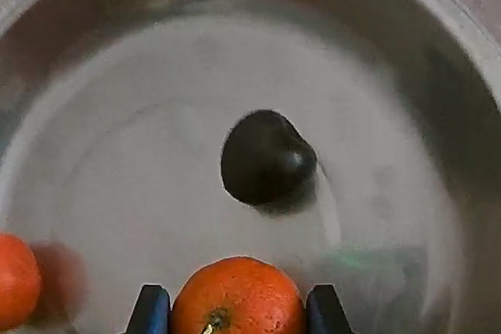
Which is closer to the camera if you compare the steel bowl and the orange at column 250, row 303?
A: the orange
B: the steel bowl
A: the orange
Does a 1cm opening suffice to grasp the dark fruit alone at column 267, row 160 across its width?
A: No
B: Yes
A: No
